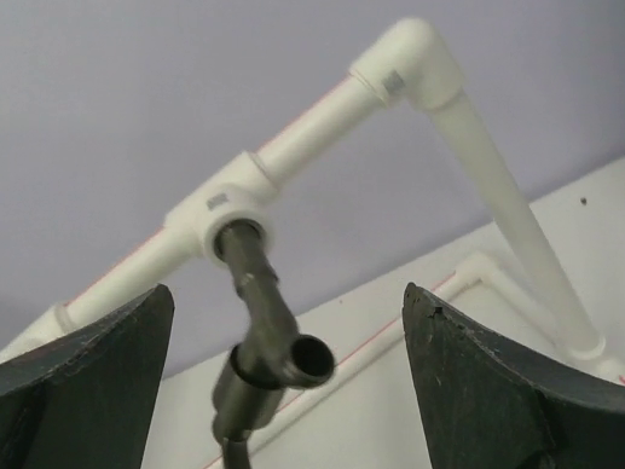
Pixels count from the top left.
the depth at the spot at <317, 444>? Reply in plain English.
The depth is 0.592 metres.
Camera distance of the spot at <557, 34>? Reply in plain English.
About 0.545 metres from the camera.
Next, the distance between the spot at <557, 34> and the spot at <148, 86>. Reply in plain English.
approx 0.484 metres
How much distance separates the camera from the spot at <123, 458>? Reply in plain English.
Approximately 0.104 metres.
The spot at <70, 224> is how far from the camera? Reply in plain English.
The spot at <70, 224> sits about 0.688 metres away.
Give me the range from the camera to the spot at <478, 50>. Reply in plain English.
Looks like 0.554 metres.
